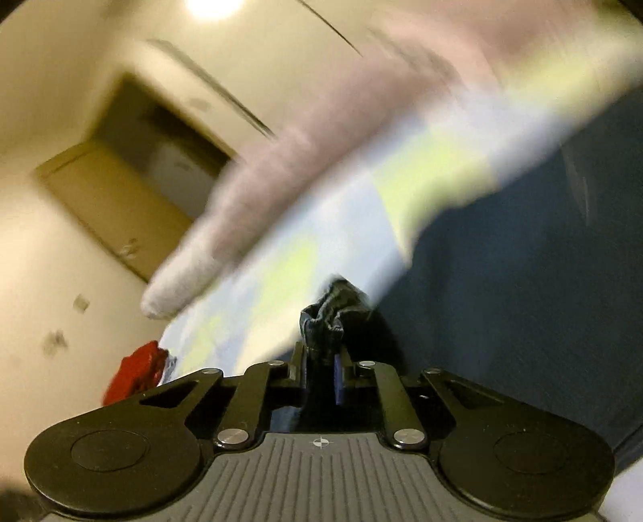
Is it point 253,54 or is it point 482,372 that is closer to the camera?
point 482,372

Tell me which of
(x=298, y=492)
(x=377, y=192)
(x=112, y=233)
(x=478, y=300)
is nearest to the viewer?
(x=298, y=492)

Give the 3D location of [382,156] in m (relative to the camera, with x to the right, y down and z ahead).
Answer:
(0.128, -0.242, 0.567)

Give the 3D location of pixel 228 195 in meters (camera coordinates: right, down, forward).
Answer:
(-0.240, -0.216, 0.767)

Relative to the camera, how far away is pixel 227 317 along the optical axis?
0.675 m

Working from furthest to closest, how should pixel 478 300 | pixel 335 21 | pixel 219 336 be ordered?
pixel 335 21 > pixel 219 336 > pixel 478 300

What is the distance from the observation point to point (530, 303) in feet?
0.492

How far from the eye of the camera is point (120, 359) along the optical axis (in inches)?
61.93

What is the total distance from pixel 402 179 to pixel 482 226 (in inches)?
10.49

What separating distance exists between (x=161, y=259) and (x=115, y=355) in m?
0.851

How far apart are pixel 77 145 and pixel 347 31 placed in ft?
8.037

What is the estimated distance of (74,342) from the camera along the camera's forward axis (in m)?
1.360

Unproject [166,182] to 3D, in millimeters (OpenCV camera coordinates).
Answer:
(-1914, -1191, 3344)

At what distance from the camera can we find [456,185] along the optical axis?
13.32 inches

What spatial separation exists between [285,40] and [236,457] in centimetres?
229.3

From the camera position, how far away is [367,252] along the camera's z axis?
1.314 feet

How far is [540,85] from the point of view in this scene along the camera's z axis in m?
0.294

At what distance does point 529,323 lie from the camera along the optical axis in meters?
0.144

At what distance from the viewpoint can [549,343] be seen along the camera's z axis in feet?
0.419

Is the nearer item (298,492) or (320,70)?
(298,492)

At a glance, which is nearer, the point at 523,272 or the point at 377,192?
the point at 523,272

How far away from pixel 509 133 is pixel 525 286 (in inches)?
10.70

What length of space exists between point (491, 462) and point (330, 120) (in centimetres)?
68.5
